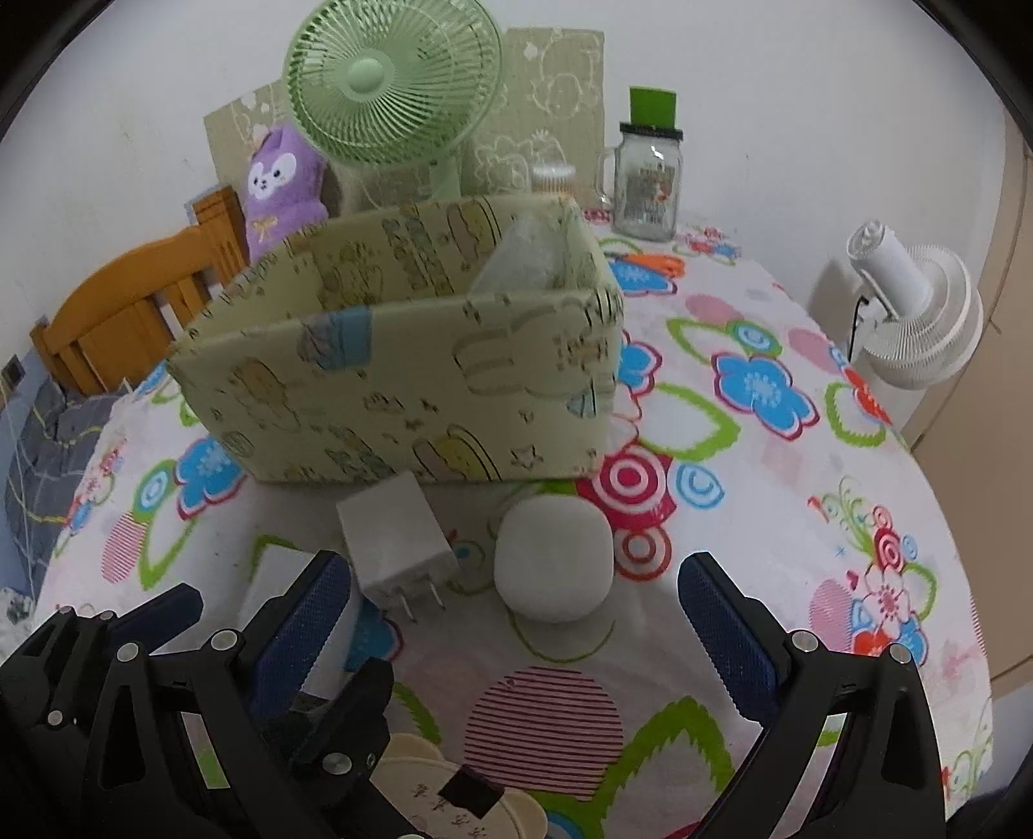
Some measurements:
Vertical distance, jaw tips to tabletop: 38 mm
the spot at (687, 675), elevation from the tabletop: 0 mm
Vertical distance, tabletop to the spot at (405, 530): 23 mm
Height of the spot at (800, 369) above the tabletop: 0 mm
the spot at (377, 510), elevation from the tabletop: 23 mm
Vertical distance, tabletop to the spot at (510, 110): 152 mm
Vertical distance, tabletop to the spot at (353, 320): 99 mm
